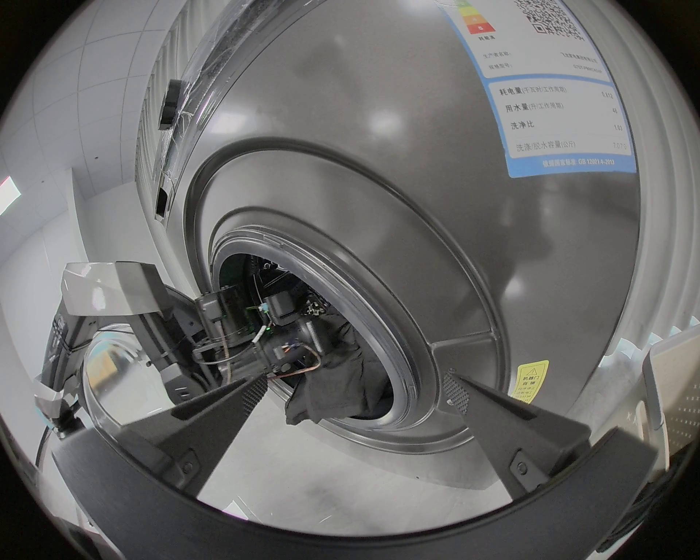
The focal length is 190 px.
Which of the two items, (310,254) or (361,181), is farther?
(310,254)

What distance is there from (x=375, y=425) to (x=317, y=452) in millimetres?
464

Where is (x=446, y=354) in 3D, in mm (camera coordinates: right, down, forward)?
(59, 45, 105)

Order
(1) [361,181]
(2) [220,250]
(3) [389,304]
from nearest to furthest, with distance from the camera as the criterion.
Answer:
(1) [361,181], (3) [389,304], (2) [220,250]

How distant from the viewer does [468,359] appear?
9.6cm

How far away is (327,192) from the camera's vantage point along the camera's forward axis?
8.9 cm

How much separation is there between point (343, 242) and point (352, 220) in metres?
0.015

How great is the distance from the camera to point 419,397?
0.138 meters

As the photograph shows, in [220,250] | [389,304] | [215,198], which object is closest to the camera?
[389,304]

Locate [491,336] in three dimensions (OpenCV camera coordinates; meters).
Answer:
(0.071, 0.028, 0.080)

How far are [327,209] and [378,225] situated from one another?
29 mm

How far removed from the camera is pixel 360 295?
0.379 feet

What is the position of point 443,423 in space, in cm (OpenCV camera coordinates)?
(9.0, 13.8, 14.4)

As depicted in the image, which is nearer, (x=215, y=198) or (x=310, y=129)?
(x=310, y=129)

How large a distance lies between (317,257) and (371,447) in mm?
353

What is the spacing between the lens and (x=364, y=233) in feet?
0.303

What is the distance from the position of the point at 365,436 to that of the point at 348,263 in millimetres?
335

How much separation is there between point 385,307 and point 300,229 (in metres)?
0.071

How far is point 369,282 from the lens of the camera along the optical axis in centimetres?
10.9

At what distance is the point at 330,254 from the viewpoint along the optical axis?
113mm

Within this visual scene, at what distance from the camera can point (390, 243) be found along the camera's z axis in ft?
0.288

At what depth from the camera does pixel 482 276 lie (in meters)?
0.068

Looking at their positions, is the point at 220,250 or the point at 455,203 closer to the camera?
the point at 455,203
